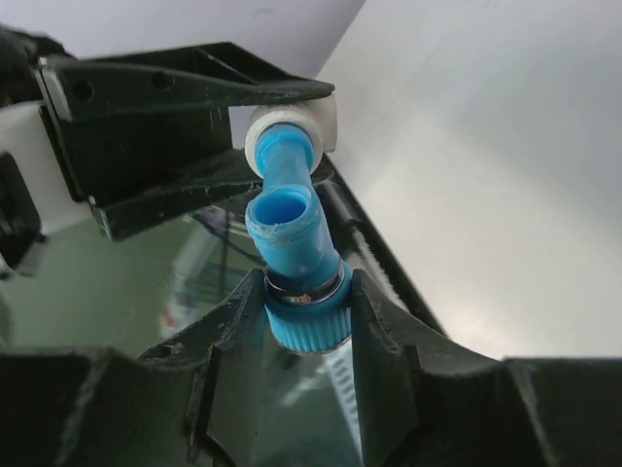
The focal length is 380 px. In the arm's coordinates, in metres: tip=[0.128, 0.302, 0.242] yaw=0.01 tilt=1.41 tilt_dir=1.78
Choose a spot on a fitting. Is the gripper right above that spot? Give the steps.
Fitting: pixel (307, 274)
Where the gripper would land: (547, 336)
Offset right in the image ~ 0.017 m, after correcting for the viewing angle (in raw pixels, the point is left of the landing spot)
Offset up in the image ~ -0.007 m, after correcting for the viewing angle (in raw pixels, the point is above the landing spot)
Image right, in the arm's axes = (cos(yaw), sin(yaw)) = (cos(0.01), sin(0.01)) = (1.000, 0.010)
Image up, in the arm's axes = (-sin(yaw), cos(yaw)) = (-0.010, 1.000)
Move = offset right * image right + offset up * image up = 0.017 * (1.000, 0.010) + (-0.007) * (-0.010, 1.000) = (0.017, -0.007) m
Target = tip + move = (0.128, 0.302) + (0.017, -0.007) = (0.145, 0.295) m
Distance to move = sqrt(0.017**2 + (-0.007)**2) = 0.018 m
Lined up (within 0.02 m)? 0.018 < 0.02, so yes
